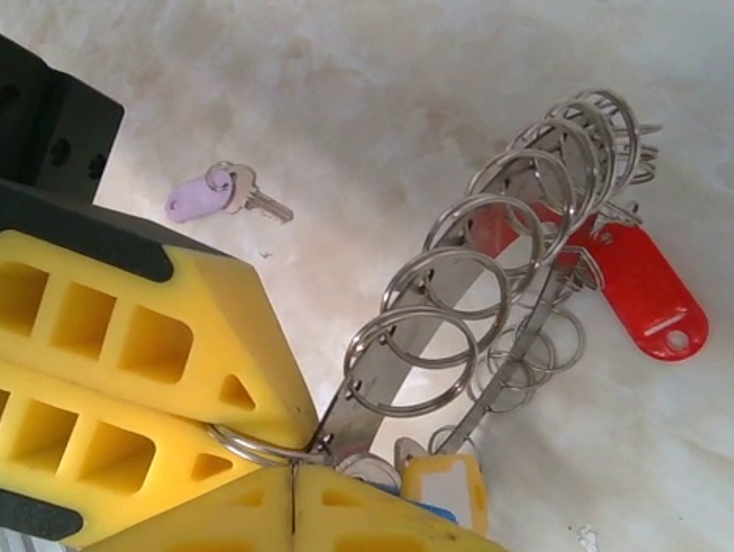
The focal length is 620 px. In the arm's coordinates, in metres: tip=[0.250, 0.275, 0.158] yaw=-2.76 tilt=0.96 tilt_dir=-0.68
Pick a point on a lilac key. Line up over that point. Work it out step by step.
Lilac key: pixel (203, 196)
Going straight down, the gripper lands at: (541, 488)
Gap right in the image ≈ -0.154 m
Gap up in the image ≈ 0.150 m
Image right, in the arm's axes = (cos(yaw), sin(yaw)) = (cos(-2.76), sin(-2.76)) = (-0.928, -0.372)
Image up, in the arm's axes = (-sin(yaw), cos(yaw)) = (0.372, -0.928)
Move = gap right · image right + gap up · image up = -0.154 · (-0.928, -0.372) + 0.150 · (0.372, -0.928) = (0.199, -0.082) m
Target = tip + move = (0.250, 0.275) + (0.199, -0.082) = (0.449, 0.193) m
Distance to move = √(0.199² + (-0.082)²) = 0.215 m
Lined up to begin with (within 0.02 m)? 0.215 ≥ 0.02, so no
